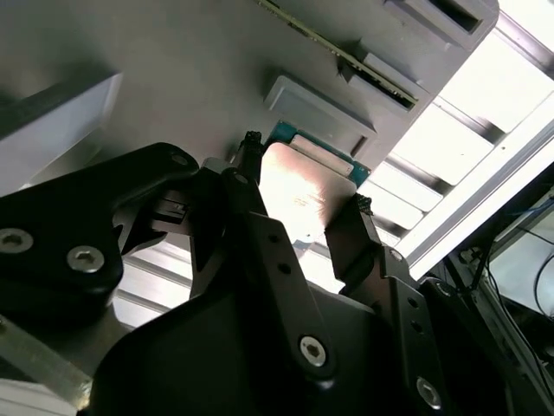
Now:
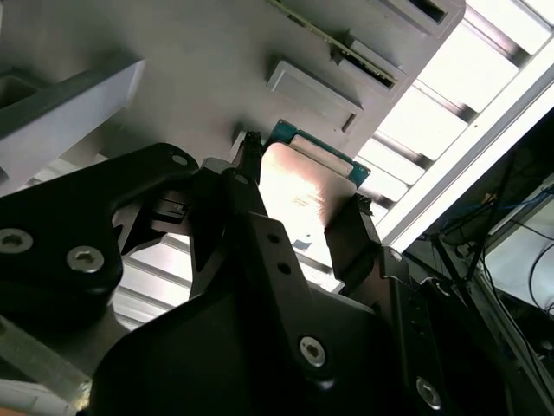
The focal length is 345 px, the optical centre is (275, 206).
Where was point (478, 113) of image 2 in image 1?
[506, 134]
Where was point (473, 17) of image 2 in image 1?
[504, 25]
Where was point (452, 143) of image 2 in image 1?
[475, 166]
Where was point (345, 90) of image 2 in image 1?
[355, 109]
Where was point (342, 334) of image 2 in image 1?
on the gripper
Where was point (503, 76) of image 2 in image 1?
[537, 93]
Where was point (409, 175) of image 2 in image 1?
[425, 201]
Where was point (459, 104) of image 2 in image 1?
[484, 123]
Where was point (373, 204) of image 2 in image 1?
[383, 231]
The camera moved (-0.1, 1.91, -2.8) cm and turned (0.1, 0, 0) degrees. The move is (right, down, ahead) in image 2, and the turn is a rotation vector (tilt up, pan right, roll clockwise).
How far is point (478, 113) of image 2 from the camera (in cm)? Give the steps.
Match in image 1: (506, 134)
Lens distortion: small
Corrected for the turn = (506, 134) rotated by (-0.1, 0, 0) degrees = (506, 135)
Parallax in x = 506 - 478 = 28 px
Pixels from centre = 506 - 275 = 231 px
Depth = (focal length * move right - pixels from centre * move ahead) / parallax = (345 * (-0.1) - 231 * (-2.8)) / 28 = (-34.5 - (-646.8)) / 28 = 612.3 / 28 = 21.9 cm
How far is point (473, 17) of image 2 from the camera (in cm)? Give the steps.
Match in image 1: (504, 25)
Lens distortion: small
Corrected for the turn = (504, 25) rotated by (-0.1, 0, 0) degrees = (504, 26)
Parallax in x = 504 - 473 = 31 px
Pixels from centre = 504 - 275 = 229 px
Depth = (focal length * move right - pixels from centre * move ahead) / parallax = (345 * (-0.1) - 229 * (-2.8)) / 31 = (-34.5 - (-641.2)) / 31 = 606.7 / 31 = 19.6 cm
